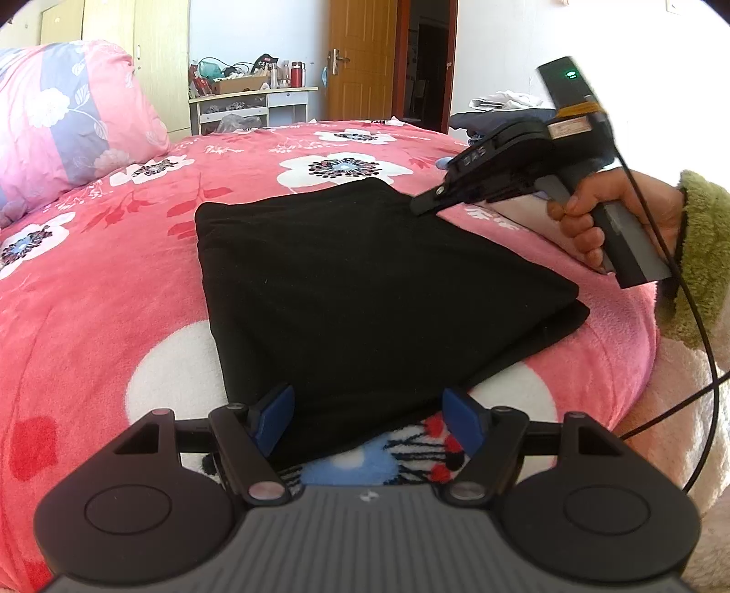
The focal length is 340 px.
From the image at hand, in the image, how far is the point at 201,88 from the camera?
1.696 metres

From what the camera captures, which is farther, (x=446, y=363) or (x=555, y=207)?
(x=555, y=207)

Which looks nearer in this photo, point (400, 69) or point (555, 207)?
point (555, 207)

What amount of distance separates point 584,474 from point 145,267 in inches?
13.35

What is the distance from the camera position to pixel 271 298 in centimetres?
20.0

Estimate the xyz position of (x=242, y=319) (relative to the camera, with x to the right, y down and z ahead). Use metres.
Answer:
(-0.071, 0.004, 0.186)

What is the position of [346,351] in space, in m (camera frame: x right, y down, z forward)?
(-0.010, 0.020, 0.169)

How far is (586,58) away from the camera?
0.993 metres

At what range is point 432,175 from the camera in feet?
1.784

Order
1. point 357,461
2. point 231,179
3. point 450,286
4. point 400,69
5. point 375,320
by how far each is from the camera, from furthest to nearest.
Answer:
point 400,69, point 231,179, point 450,286, point 375,320, point 357,461

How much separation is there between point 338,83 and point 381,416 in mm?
2573

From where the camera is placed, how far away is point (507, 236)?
32.6 cm

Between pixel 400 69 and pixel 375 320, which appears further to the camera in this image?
pixel 400 69

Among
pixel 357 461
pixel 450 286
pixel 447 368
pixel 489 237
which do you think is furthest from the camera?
pixel 489 237

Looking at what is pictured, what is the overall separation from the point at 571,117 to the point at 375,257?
0.595 feet

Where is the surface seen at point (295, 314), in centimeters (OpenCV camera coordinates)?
(-4.0, 0.2, 18.8)

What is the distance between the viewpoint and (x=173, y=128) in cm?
166.8

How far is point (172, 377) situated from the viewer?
163mm

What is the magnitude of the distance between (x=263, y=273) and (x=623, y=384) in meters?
0.262

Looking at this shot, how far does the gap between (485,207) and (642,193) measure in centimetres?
23.6

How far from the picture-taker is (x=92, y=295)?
22.7 cm

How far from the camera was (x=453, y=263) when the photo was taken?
236 mm

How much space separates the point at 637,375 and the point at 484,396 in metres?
0.152
